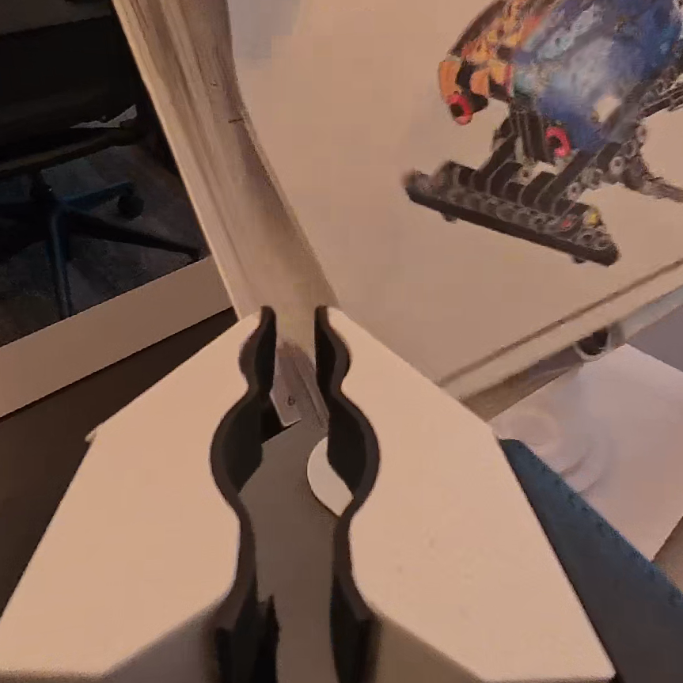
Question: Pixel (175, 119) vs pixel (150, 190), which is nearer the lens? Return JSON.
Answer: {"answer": "pixel (175, 119)"}

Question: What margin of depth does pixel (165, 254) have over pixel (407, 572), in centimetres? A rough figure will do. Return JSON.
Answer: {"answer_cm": 164}

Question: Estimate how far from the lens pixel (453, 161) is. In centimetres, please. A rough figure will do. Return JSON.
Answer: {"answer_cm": 17}

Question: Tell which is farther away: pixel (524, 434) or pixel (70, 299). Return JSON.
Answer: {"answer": "pixel (70, 299)"}

